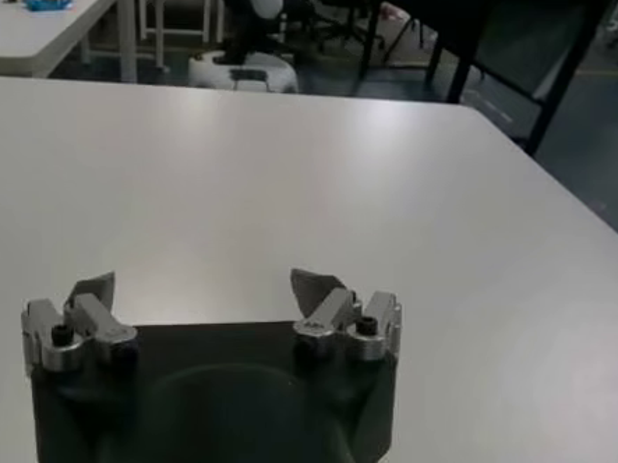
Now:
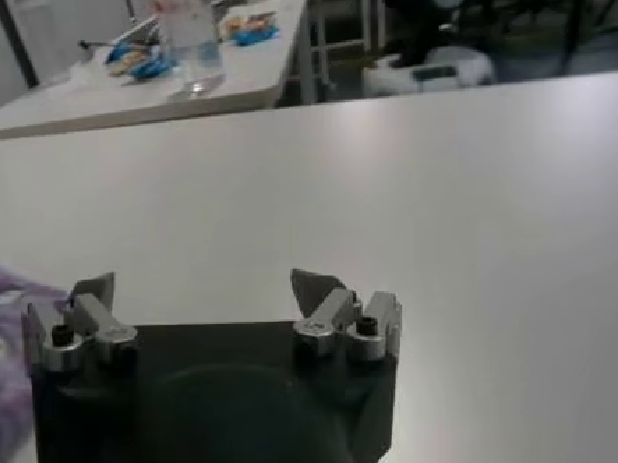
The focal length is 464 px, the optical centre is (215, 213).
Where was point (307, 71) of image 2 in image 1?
[130, 50]
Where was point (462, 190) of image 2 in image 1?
[121, 168]
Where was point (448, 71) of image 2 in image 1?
[260, 75]
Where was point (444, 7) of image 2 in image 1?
[263, 17]
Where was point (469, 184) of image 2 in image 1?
[129, 165]
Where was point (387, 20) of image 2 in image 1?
[225, 17]
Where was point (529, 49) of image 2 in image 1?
[333, 69]
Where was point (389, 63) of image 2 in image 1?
[213, 58]
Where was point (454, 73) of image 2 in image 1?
[264, 78]
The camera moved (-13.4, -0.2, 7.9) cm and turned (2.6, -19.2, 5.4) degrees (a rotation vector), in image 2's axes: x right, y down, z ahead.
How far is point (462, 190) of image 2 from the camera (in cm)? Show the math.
Same point in image 1: (121, 168)
Lens distortion: small
Without the rotation = (121, 168) rotated by (-2.6, 19.2, -5.4) degrees = (275, 191)
Disparity in x = 275 − 462 = -187 px
Pixels from centre = 275 − 215 = 60 px
Depth = (focal length × move right − pixels from centre × move ahead) ÷ disparity = (464 × (-13.4) − 60 × 7.9) ÷ (-187) = (-6217.6 − 474) ÷ (-187) = -6691.6 ÷ (-187) = 35.8 cm
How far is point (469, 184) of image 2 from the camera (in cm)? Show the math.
Same point in image 1: (129, 165)
Lens distortion: small
Without the rotation = (129, 165) rotated by (-2.6, 19.2, -5.4) degrees = (283, 187)
Disparity in x = 283 − 469 = -186 px
Pixels from centre = 283 − 215 = 68 px
Depth = (focal length × move right − pixels from centre × move ahead) ÷ disparity = (464 × (-13.4) − 68 × 7.9) ÷ (-186) = (-6217.6 − 537.2) ÷ (-186) = -6754.8 ÷ (-186) = 36.3 cm
